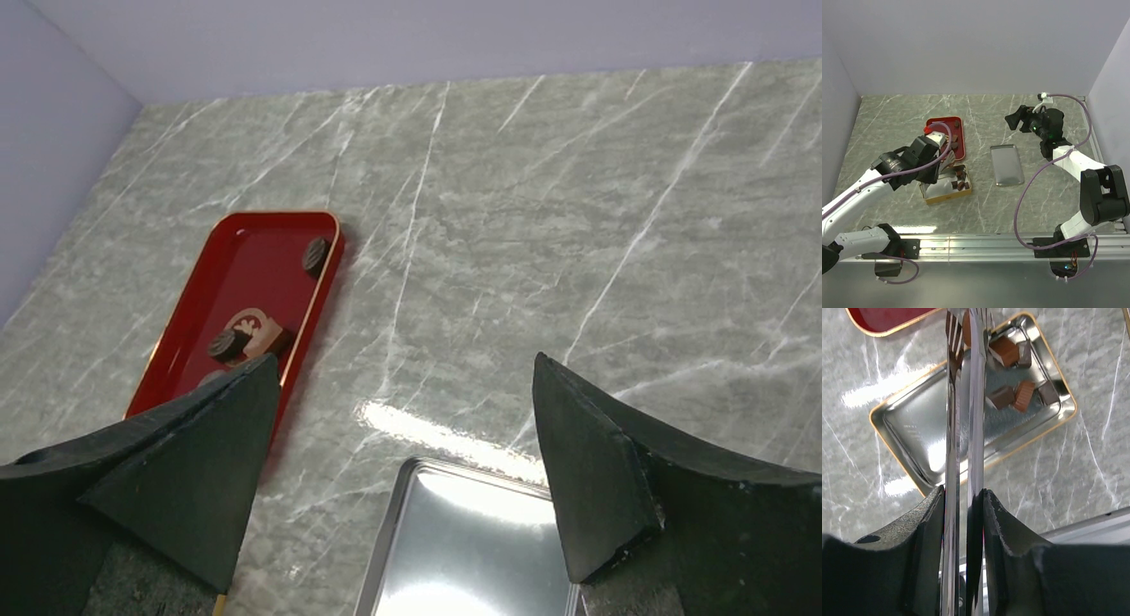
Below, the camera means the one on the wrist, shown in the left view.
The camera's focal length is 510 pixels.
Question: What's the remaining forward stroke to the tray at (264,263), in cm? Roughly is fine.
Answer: about 26 centimetres

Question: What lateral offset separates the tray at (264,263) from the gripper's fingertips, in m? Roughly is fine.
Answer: 0.15 metres to the left

